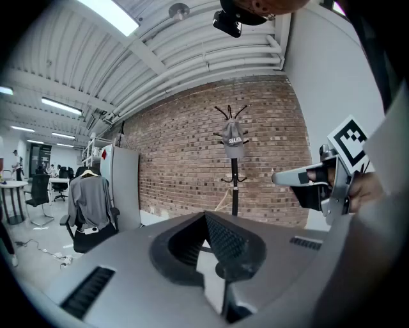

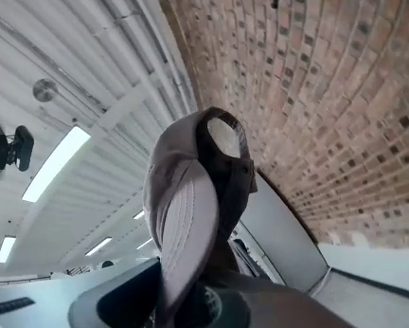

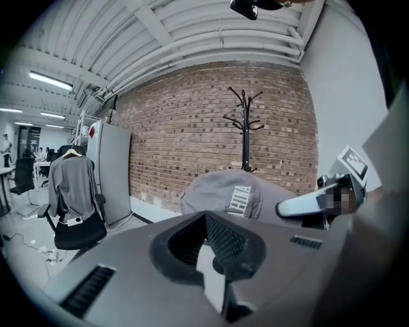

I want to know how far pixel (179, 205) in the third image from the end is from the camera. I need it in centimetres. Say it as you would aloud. One hundred thirty-six centimetres
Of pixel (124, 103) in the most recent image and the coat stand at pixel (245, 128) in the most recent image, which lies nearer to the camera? The coat stand at pixel (245, 128) in the most recent image
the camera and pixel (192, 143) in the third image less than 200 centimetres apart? Yep
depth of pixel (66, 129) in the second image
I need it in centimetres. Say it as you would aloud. One hundred seventeen centimetres
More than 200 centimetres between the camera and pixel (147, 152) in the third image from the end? Nope
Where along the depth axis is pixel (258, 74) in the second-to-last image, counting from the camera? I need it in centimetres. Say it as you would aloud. Eighty-seven centimetres
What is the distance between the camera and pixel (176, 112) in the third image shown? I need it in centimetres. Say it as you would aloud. One hundred twenty-one centimetres
